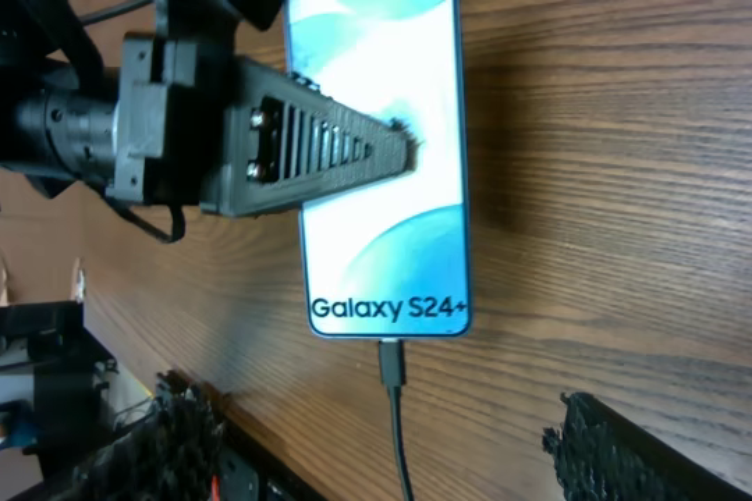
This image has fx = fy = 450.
1. To get the phone straight ahead of the gripper, up or down in its camera view?
up
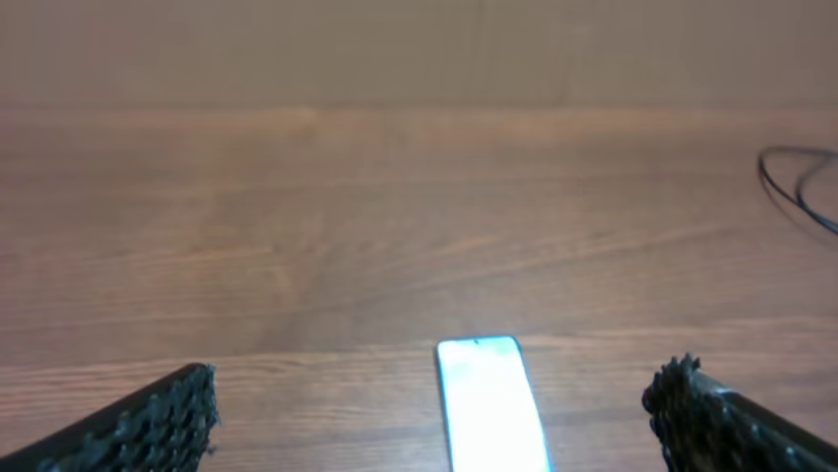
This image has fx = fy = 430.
2. To get the phone straight ahead of the gripper, up or down in its camera view?
down
